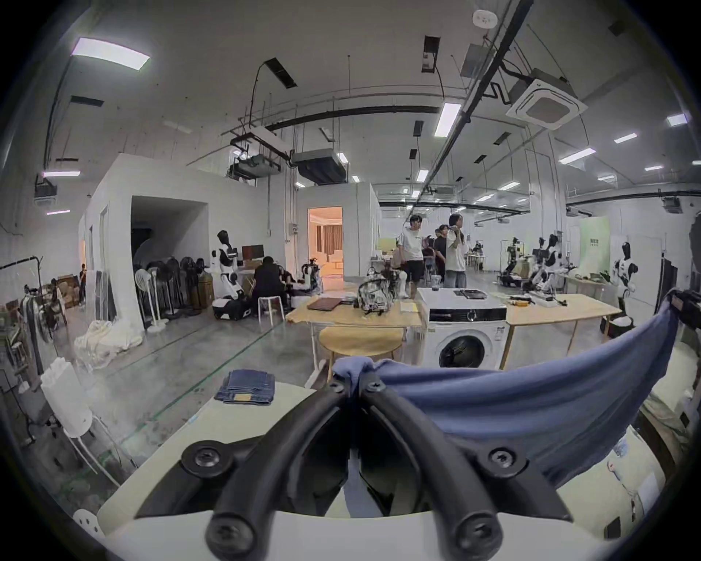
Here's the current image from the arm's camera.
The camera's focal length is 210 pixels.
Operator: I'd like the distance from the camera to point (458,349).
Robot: Roughly 130 cm.
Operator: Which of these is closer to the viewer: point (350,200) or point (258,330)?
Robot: Point (258,330).
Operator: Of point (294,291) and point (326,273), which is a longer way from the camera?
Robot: Point (326,273).
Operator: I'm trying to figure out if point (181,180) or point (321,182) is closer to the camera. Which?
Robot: Point (181,180).
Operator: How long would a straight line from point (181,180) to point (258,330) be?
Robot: Roughly 348 cm.
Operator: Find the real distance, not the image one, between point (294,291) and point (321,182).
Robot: Roughly 380 cm.
